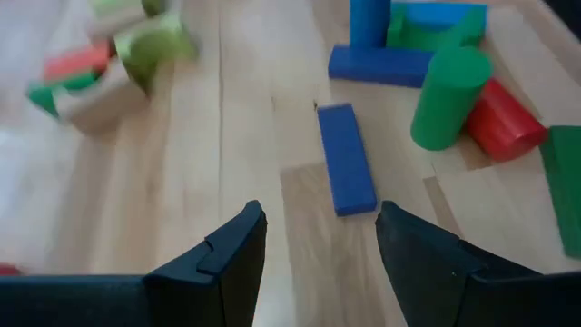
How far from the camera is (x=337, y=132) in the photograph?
0.195m

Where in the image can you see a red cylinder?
(499, 119)

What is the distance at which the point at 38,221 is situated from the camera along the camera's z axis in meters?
0.217

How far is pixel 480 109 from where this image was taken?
6.89 inches

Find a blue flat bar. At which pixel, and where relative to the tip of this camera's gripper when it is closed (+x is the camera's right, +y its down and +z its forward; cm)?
[347, 171], offset (2.3, -1.6, 7.1)

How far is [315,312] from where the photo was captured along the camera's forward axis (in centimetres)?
15.9

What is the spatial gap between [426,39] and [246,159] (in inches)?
6.39

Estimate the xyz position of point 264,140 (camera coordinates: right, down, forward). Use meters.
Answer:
(-0.021, -0.019, 0.218)

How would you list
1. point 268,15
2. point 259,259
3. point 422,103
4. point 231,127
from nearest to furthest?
point 259,259 < point 422,103 < point 231,127 < point 268,15

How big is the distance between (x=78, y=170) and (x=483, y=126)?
29.4 centimetres

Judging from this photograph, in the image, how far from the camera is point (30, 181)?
0.777 ft

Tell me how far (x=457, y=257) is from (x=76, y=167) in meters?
0.273

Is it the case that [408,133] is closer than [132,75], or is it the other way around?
[408,133]

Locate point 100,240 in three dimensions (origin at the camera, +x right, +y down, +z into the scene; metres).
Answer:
(-0.134, 0.051, 0.201)

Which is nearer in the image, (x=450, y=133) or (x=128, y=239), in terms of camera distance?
(x=450, y=133)

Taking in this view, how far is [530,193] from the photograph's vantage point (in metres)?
0.169

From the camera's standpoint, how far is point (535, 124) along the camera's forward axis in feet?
0.523

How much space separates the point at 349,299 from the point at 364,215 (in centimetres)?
4.9

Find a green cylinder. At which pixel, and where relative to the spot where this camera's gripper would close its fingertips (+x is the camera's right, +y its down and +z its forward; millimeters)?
(449, 94), offset (69, -55, 38)

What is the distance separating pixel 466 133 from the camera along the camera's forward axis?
193mm
